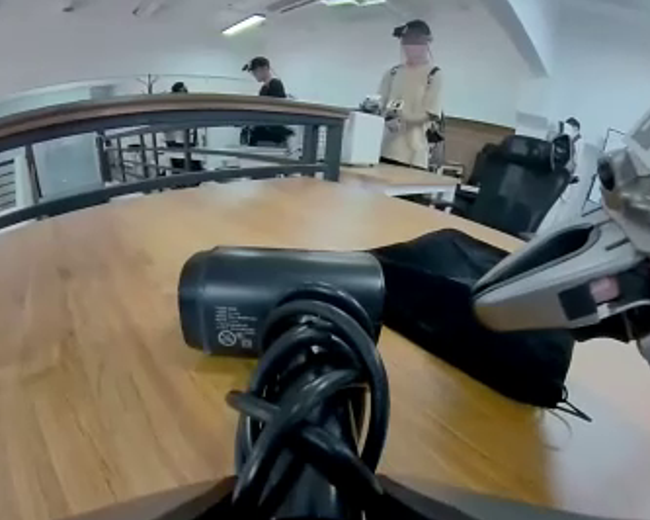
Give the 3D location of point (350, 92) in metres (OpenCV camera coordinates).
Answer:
(0.456, -2.877, 5.006)

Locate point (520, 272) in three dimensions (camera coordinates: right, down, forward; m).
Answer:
(0.129, 0.003, 0.182)

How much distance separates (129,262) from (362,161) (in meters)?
1.453

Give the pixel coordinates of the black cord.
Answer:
(307, 425)

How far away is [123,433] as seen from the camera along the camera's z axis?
116 millimetres

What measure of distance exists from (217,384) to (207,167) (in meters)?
2.579

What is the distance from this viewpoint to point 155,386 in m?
0.149

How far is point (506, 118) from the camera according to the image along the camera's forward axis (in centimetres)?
365.8

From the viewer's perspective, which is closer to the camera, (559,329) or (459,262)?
(559,329)

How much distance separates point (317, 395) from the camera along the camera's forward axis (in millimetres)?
86

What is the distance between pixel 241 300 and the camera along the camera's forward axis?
0.133 metres

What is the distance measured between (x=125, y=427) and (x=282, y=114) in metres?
1.024

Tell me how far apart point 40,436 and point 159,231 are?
34.2 centimetres

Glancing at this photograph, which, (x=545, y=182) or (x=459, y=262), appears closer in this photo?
(x=459, y=262)

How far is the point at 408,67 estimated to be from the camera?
2009 mm

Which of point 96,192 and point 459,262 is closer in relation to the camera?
point 459,262

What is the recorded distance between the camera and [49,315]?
7.81 inches

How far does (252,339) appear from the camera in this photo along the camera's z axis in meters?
0.134
